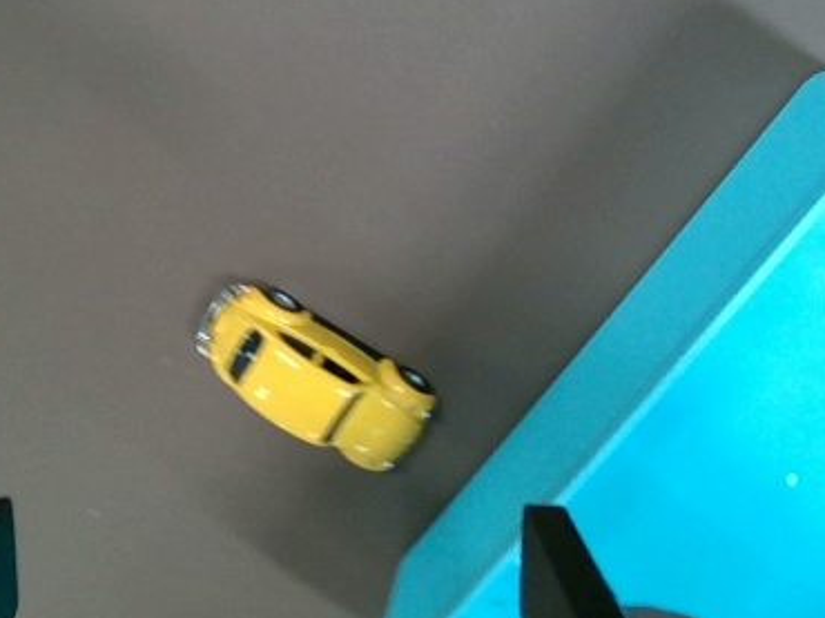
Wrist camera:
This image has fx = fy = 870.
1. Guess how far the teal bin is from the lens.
0.379 m
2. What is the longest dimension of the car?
0.111 m
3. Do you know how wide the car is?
0.051 m
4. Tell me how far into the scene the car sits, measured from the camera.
0.370 m
